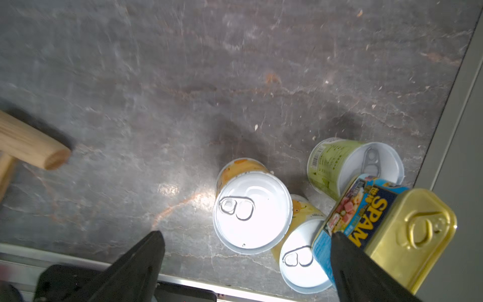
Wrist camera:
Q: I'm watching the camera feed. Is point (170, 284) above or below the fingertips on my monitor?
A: below
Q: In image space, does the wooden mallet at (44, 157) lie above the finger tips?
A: yes
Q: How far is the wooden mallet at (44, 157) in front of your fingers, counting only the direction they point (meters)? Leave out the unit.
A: 0.078
